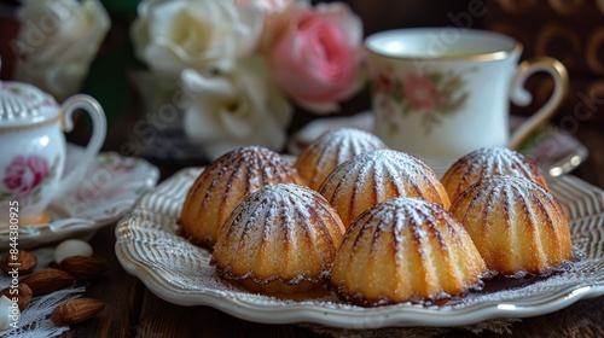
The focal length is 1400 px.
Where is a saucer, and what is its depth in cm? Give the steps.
Position in the image: (534, 147)
Edge pixels: (292, 135), (587, 152)
Size in the image = sqrt((587 - 292)**2 + (152 - 135)**2) = 295 px
Actual size ~ 15.6 cm
Depth = focal length * actual size / size in the image = 1400 * 15.6 / 295 = 74.0 cm
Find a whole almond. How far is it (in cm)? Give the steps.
Position in the image: (76, 310)
Edge pixels: (51, 318), (104, 303)
Size in the image = sqrt((104 - 51)**2 + (318 - 303)**2) = 55 px
Actual size ~ 2.1 cm
Depth = focal length * actual size / size in the image = 1400 * 2.1 / 55 = 53.5 cm
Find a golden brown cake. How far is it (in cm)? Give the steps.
Position in the image: (406, 256)
Edge pixels: (334, 262), (477, 251)
Size in the image = sqrt((477 - 334)**2 + (262 - 251)**2) = 143 px
Actual size ~ 5.4 cm
Depth = focal length * actual size / size in the image = 1400 * 5.4 / 143 = 52.9 cm
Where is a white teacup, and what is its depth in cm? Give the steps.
Position in the image: (452, 88)
Edge pixels: (372, 86), (565, 93)
Size in the image = sqrt((565 - 372)**2 + (93 - 86)**2) = 193 px
Actual size ~ 9.9 cm
Depth = focal length * actual size / size in the image = 1400 * 9.9 / 193 = 71.8 cm
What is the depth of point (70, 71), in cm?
76.1
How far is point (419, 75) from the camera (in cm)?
71.2
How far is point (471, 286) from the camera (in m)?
0.526
